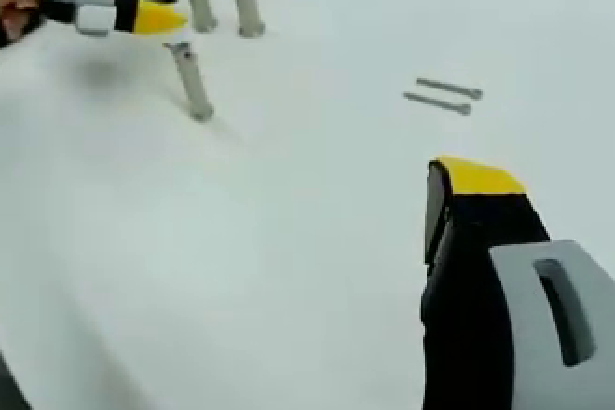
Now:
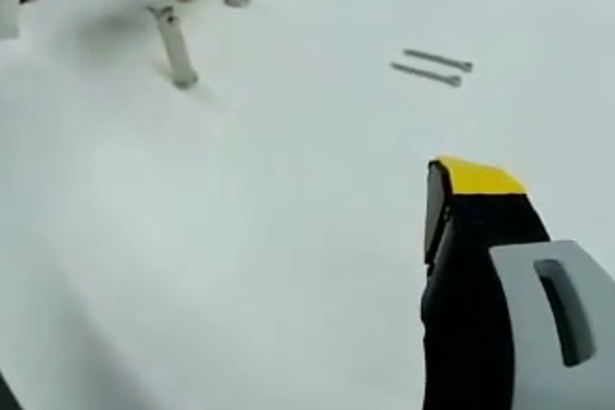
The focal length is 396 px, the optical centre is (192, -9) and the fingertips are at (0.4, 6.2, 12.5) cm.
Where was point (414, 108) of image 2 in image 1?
[423, 136]
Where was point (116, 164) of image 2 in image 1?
[131, 196]
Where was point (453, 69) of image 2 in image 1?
[463, 97]
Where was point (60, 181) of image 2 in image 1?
[75, 211]
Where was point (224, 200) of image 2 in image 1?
[237, 230]
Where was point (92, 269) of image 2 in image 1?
[105, 294]
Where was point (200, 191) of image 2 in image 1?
[214, 221]
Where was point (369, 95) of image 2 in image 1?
[381, 125]
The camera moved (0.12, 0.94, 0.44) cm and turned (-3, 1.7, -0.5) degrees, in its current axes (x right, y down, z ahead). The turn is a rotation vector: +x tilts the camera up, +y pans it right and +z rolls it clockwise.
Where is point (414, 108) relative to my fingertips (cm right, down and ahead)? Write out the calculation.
Same point in image 1: (423, 136)
Lens distortion: too large to triangulate
Depth by eye: about 20.9 cm
Right of the camera: about 13.6 cm
Down from the camera: about 7.2 cm
From the fingertips = (right, down, depth) - fingertips = (13.6, 7.2, 20.9) - (0.4, 6.2, 12.5) = (13.2, 1.0, 8.4) cm
Between the fingers? no
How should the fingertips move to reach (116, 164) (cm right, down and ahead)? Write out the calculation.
Same point in image 1: (131, 196)
Lens distortion: too large to triangulate
Depth by eye: about 23.0 cm
Right of the camera: about -4.8 cm
Down from the camera: about 10.9 cm
From the fingertips = (right, down, depth) - fingertips = (-4.8, 10.9, 23.0) - (0.4, 6.2, 12.5) = (-5.2, 4.7, 10.5) cm
Between the fingers? no
